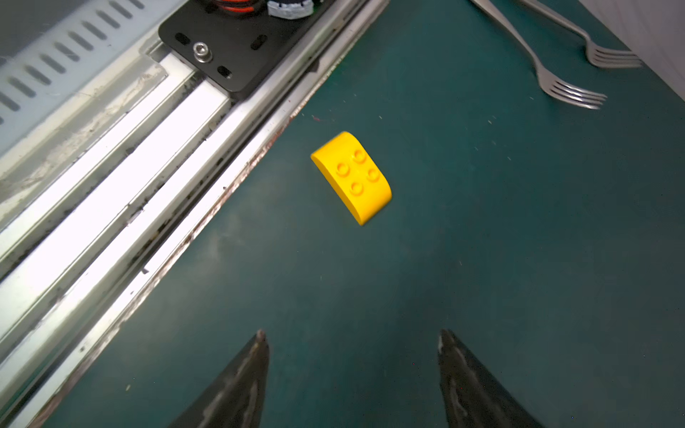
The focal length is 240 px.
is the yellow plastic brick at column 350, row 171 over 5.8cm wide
No
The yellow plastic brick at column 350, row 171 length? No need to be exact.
6cm
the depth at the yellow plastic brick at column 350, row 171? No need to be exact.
18cm
